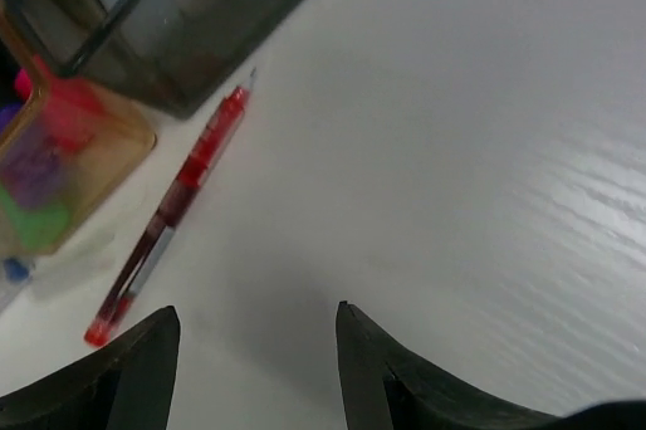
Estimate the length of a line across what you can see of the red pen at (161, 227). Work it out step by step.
Physical size ≈ 12.4 cm
Edges: (91, 345), (254, 72)
Size in the image = √((254 - 91)² + (345 - 72)²) = 318 px
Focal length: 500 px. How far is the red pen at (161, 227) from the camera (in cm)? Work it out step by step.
Depth = focal length · physical size / size in the image = 500 · 12.4 / 318 = 19.5 cm
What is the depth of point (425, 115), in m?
0.162
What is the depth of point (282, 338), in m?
0.178
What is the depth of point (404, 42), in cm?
16.5
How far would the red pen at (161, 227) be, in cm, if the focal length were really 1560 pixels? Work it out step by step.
Depth = focal length · physical size / size in the image = 1560 · 12.4 / 318 = 60.8 cm
